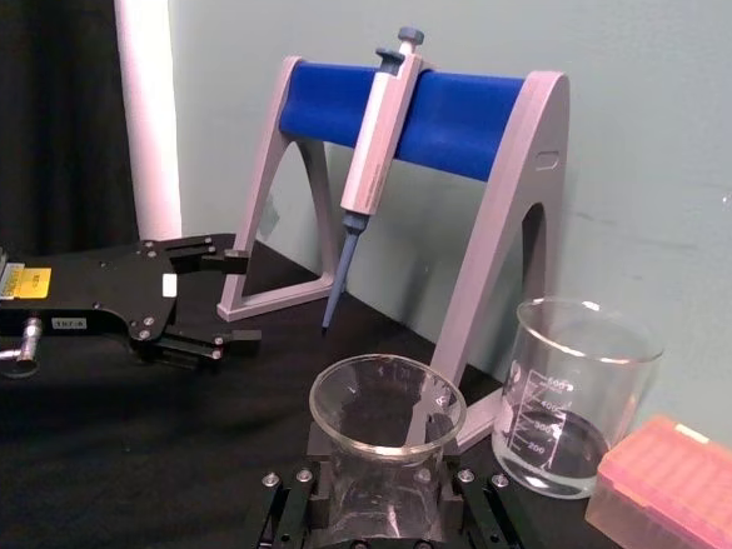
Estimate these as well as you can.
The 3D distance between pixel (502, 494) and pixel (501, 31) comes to 393 mm.
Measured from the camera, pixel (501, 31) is 416 mm away.
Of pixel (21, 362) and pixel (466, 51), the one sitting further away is pixel (466, 51).
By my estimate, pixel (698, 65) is 316 mm from the camera.
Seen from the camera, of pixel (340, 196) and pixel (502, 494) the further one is pixel (340, 196).
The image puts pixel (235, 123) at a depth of 791 mm.
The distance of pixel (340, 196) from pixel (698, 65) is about 397 mm.
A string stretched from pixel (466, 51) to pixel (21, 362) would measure 415 mm.
